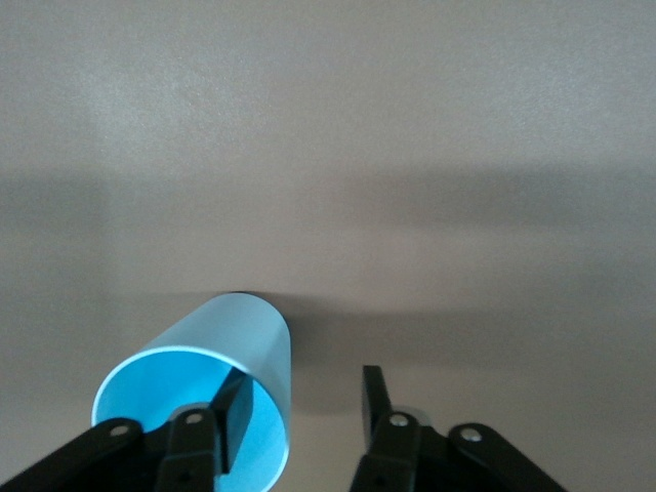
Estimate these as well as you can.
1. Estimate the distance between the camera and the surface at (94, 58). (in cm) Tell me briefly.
I'd say 19.5 centimetres.
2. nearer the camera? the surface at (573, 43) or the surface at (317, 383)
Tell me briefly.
It looks like the surface at (573, 43) is nearer.
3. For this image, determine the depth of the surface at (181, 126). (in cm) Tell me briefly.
Maybe 20.2 centimetres.
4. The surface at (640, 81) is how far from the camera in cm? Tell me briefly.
I'd say 18.9 centimetres.
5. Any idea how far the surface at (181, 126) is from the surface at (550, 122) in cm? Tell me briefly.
18.5 centimetres
